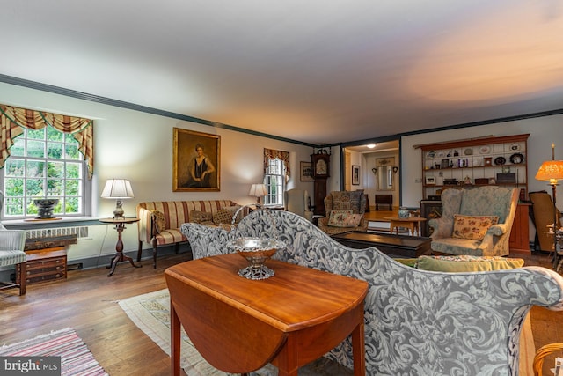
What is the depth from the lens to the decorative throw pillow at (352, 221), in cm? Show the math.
Opposite edges: (344, 221), (360, 221)
Real span across the view ≈ 26.8 cm
Span in the image = 360 - 344 = 16 px
Focal length ≈ 280 px
Distance = focal length · real span / span in the image = 280 · 26.8 / 16 = 469.0 cm
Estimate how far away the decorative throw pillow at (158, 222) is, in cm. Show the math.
Opposite edges: (156, 210), (159, 233)
Real span across the view ≈ 32.6 cm
Span in the image = √((159 - 156)² + (233 - 210)²) = 23 px
Distance = focal length · real span / span in the image = 280 · 32.6 / 23 = 396.9 cm
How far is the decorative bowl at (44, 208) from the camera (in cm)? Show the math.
Opposite edges: (33, 201), (58, 201)
Real span across the view ≈ 30.9 cm
Span in the image = 58 - 33 = 25 px
Distance = focal length · real span / span in the image = 280 · 30.9 / 25 = 346.1 cm
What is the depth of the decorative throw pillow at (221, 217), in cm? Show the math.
Opposite edges: (212, 216), (232, 216)
Real span across the view ≈ 33.1 cm
Span in the image = 232 - 212 = 20 px
Distance = focal length · real span / span in the image = 280 · 33.1 / 20 = 463.4 cm
